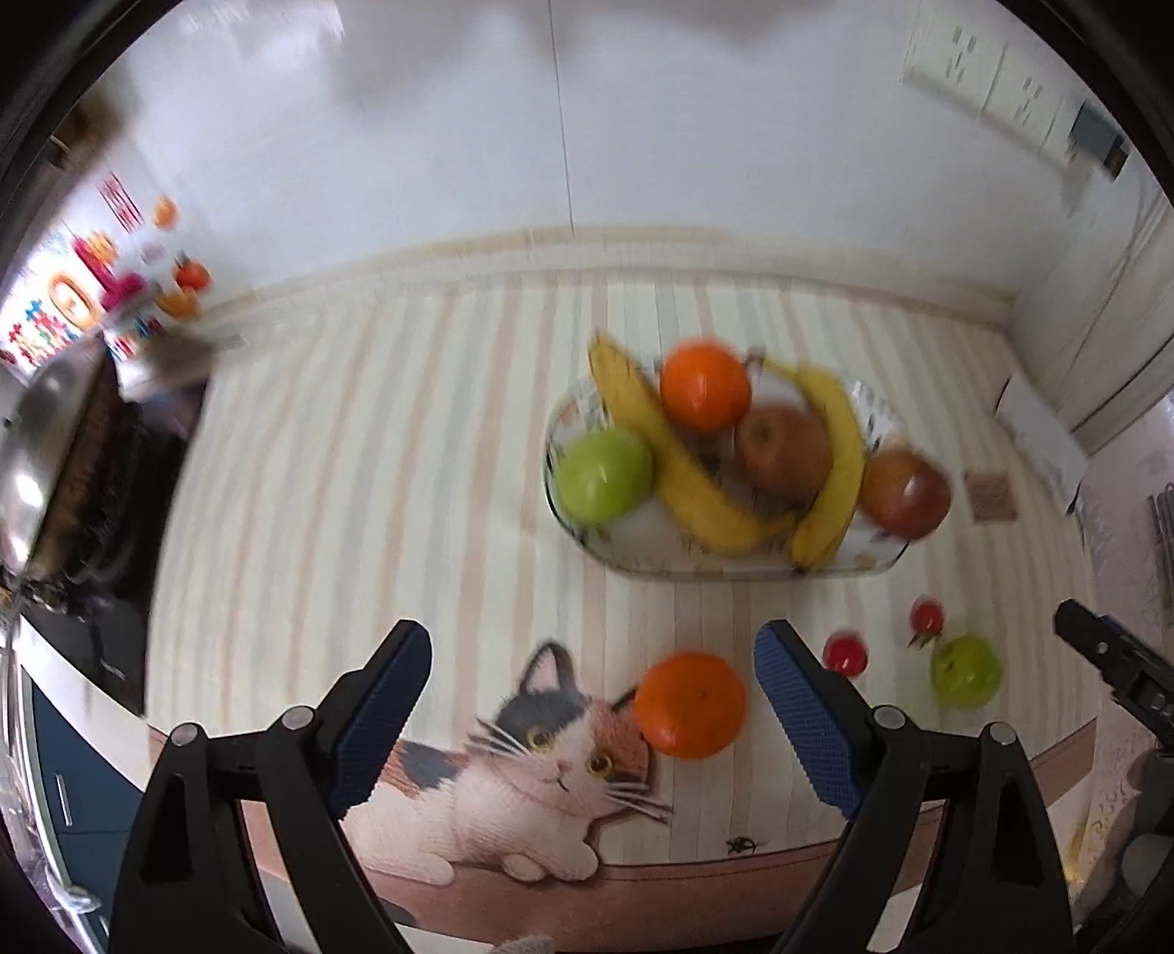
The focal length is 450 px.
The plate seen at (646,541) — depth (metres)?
0.284 metres.
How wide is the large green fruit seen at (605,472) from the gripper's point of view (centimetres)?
5.9 centimetres.
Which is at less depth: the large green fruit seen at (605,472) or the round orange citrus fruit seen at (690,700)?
The round orange citrus fruit.
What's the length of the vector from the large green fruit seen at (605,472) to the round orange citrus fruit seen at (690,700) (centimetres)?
13.1 centimetres.
